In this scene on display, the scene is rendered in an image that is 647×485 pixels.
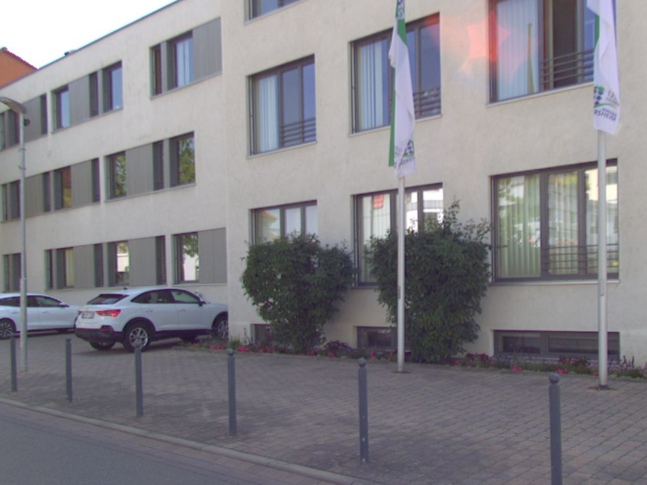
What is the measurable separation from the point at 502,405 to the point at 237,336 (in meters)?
10.0

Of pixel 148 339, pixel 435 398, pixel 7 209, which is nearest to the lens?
pixel 435 398

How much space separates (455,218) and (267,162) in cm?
615

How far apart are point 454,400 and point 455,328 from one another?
317 centimetres

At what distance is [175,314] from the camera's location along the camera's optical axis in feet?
56.1

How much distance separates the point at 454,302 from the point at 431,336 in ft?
2.61

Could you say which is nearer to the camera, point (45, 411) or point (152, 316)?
point (45, 411)

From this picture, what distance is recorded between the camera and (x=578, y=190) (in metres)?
11.7

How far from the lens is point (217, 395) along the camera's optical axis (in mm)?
9828

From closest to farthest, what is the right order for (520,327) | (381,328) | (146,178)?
(520,327)
(381,328)
(146,178)

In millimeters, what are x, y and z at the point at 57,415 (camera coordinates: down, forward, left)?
(2157, 8567, 3384)

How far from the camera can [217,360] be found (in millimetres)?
14072

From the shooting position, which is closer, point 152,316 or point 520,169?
point 520,169

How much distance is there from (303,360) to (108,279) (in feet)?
50.2

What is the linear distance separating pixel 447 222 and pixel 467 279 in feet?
3.73

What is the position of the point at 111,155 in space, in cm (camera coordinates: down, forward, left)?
(-318, 2614, 802)

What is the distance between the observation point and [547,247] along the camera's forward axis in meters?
11.7

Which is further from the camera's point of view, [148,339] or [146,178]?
[146,178]

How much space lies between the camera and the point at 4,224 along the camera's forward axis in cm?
3273

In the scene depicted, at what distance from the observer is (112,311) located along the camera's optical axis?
630 inches

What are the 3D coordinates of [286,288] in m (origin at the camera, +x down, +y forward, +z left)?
(0.90, 13.17, 0.70)

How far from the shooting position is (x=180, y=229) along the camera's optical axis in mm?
23081

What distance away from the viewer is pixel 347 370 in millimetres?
11568
